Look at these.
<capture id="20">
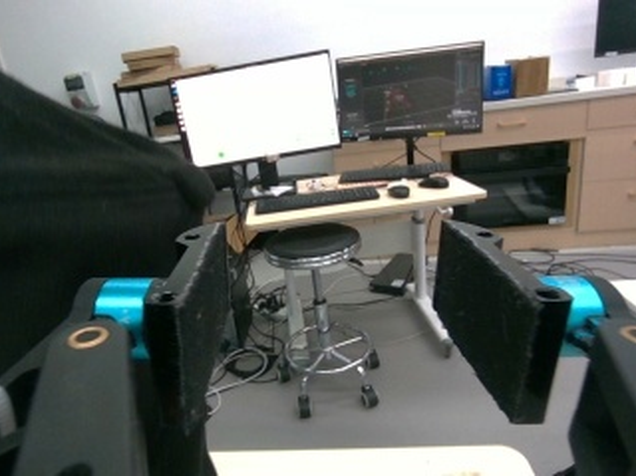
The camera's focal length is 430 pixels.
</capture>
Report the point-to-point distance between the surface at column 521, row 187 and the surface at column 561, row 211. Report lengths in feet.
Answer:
Straight line: 0.8 feet.
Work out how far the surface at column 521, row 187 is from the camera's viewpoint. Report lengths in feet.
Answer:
8.0 feet or so.
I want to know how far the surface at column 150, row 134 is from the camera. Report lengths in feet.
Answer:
Around 9.9 feet.
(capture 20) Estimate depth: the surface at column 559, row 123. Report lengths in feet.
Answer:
7.5 feet.
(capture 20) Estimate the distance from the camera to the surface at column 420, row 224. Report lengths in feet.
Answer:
Close to 6.1 feet.
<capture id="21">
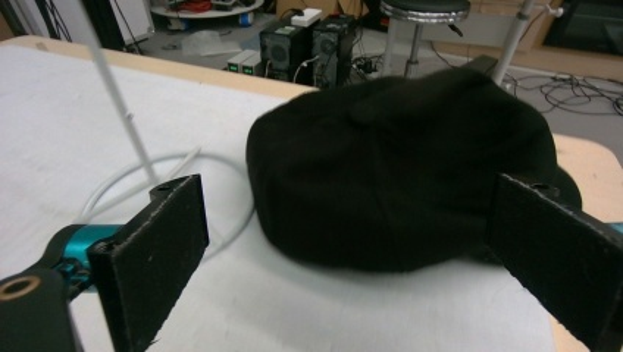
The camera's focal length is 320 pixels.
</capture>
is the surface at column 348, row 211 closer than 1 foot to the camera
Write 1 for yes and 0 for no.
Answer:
1
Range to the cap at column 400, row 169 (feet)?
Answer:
Looks like 0.7 feet.
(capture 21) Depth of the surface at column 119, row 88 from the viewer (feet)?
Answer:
Roughly 1.4 feet.
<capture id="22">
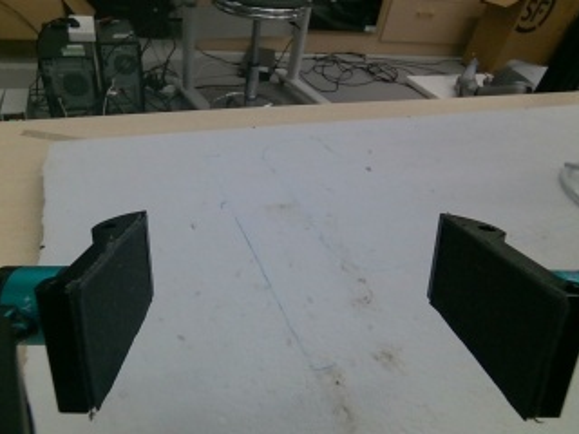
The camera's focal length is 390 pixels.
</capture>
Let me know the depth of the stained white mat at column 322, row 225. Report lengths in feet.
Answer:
1.0 feet.
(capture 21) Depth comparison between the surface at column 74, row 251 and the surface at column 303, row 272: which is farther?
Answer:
The surface at column 303, row 272 is the farther one.
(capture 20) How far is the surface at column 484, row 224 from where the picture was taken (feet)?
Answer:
Somewhere near 8.3 feet.
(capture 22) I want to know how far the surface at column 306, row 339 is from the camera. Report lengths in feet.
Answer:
Its depth is about 0.7 feet.
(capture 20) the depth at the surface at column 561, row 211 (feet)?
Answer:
Approximately 8.1 feet.
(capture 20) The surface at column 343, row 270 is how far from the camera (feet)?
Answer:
It's 8.3 feet away.
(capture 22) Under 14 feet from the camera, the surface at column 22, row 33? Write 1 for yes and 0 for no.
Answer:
1
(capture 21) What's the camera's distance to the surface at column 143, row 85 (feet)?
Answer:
It's roughly 1.4 feet from the lens.
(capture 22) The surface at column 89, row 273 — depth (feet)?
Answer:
Estimated at 0.2 feet.
